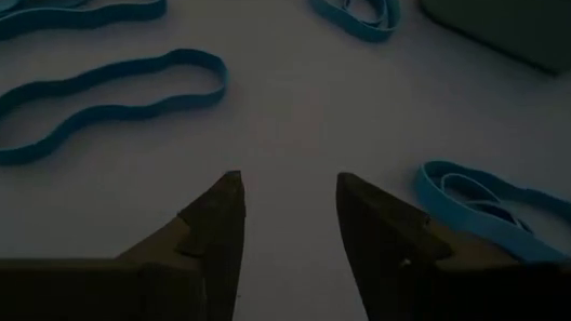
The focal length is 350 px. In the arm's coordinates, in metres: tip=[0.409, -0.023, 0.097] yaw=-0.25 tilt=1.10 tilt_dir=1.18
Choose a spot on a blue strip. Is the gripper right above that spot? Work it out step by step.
Blue strip: at (14, 155)
Spot straight below the gripper: (233, 286)
Gap right in the picture ≈ -0.123 m
Gap up in the picture ≈ 0.055 m
Picture right, in the arm's axes = (cos(yaw), sin(yaw)) = (cos(-0.25), sin(-0.25)) = (0.969, -0.247)
Picture up, in the arm's axes = (-sin(yaw), cos(yaw)) = (0.247, 0.969)
Move = gap right · picture right + gap up · picture up = -0.123 · (0.969, -0.247) + 0.055 · (0.247, 0.969) = (-0.106, 0.084) m
Goal = tip + move = (0.409, -0.023) + (-0.106, 0.084) = (0.303, 0.061) m
Distance to move = √((-0.106)² + 0.084²) = 0.135 m
Lined up (within 0.02 m)? 0.135 ≥ 0.02, so no
